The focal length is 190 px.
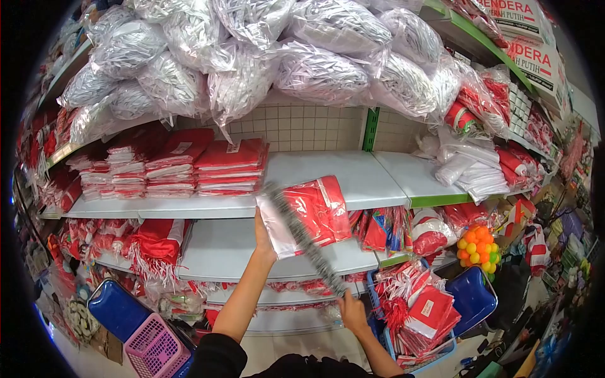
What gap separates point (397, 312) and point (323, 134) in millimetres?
824

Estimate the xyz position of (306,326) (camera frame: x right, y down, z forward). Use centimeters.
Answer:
(-2.3, 91.5, 107.2)

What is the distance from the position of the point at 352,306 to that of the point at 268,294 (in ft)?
2.33

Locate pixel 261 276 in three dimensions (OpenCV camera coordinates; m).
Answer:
(-0.105, 0.186, 0.384)

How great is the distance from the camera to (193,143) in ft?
1.90

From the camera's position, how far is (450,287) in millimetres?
768

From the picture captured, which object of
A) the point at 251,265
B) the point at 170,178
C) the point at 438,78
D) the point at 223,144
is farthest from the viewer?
the point at 223,144

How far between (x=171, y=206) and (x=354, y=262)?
0.72 meters

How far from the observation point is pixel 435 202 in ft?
1.99

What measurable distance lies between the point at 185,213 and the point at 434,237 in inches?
38.75

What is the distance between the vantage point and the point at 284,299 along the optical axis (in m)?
0.98

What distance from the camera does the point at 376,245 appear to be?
775 millimetres

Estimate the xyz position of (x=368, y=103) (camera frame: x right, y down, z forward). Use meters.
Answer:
(0.102, -0.152, 0.306)

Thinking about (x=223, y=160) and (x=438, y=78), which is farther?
(x=223, y=160)

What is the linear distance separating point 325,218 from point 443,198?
0.48 meters

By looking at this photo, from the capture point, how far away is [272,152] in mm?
802

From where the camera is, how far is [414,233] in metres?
0.78

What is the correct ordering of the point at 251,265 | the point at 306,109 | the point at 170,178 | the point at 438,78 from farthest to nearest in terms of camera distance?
the point at 306,109 > the point at 170,178 > the point at 251,265 > the point at 438,78

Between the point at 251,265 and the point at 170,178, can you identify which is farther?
the point at 170,178

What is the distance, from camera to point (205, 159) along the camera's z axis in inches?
19.77

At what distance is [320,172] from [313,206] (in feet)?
0.57

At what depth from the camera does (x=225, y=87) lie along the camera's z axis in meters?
0.22

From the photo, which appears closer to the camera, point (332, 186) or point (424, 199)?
point (332, 186)
